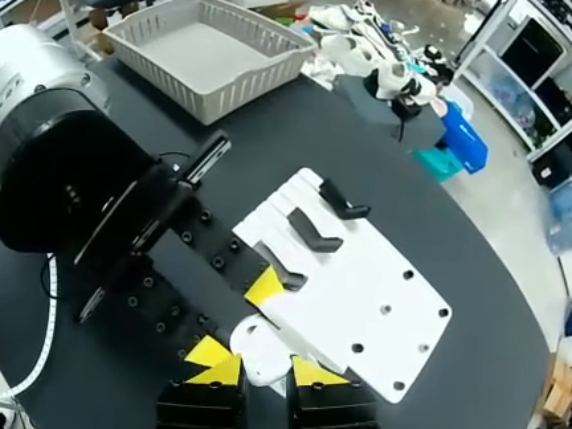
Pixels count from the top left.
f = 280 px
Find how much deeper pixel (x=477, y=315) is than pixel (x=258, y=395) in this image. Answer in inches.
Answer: Approx. 4 inches
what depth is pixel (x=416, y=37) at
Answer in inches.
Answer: Approx. 99 inches
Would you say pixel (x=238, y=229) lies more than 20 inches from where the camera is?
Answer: No
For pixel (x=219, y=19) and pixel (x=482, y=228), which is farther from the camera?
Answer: Pixel (x=482, y=228)
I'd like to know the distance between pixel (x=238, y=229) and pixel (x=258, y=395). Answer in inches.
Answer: Approx. 8 inches
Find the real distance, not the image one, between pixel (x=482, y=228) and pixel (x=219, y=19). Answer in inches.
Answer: Approx. 71 inches
